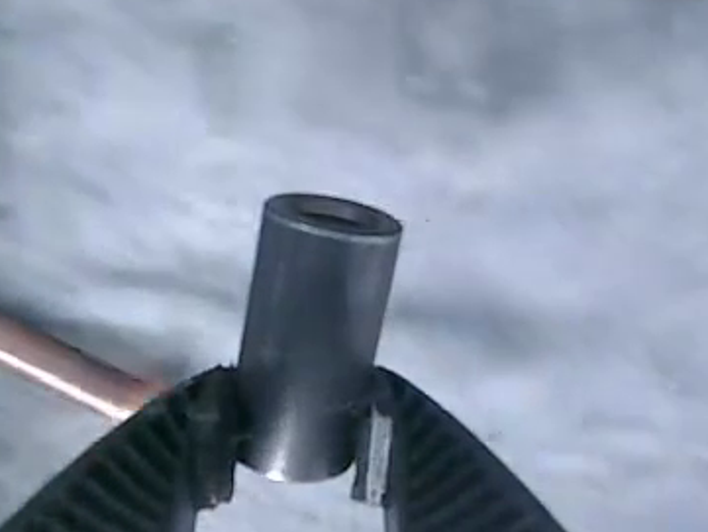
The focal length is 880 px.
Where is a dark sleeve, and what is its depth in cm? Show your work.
Pixel: (316, 301)
Endpoints: (289, 480), (336, 197)
Size in the image = √((336 − 289)² + (480 − 197)²) = 287 px
Physical size ≈ 3.8 cm
Distance = focal length × physical size ÷ size in the image = 880 × 3.8 ÷ 287 = 11.7 cm
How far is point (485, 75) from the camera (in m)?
0.158
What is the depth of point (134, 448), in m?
0.107
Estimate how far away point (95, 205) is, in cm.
18.6
